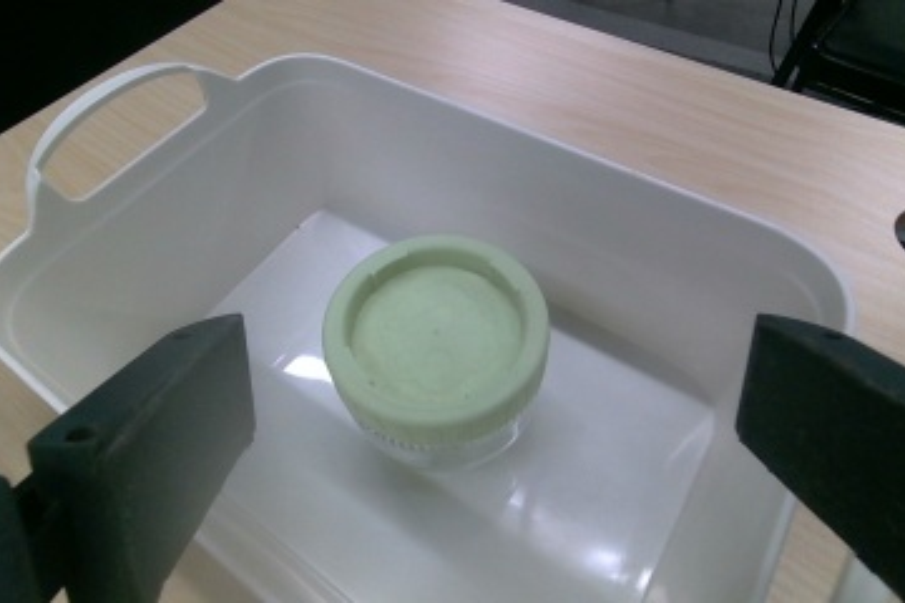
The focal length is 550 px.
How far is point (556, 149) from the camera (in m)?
0.209
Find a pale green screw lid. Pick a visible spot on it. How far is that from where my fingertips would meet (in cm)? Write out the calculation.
Where the fingertips would meet: at (489, 332), depth ~ 11.2 cm
Pale green screw lid: at (433, 330), depth ~ 19.5 cm
Ahead = object depth - fingertip depth = 19.5 - 11.2 = 8.3 cm
Right of the fingertips ~ -1.3 cm
Down from the fingertips ~ 0.4 cm
Distance = sqrt(ahead**2 + right**2 + down**2) = sqrt(8.3**2 + (-1.3)**2 + 0.4**2) = 8.4 cm
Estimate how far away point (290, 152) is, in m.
0.283
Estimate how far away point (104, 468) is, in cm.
5.7
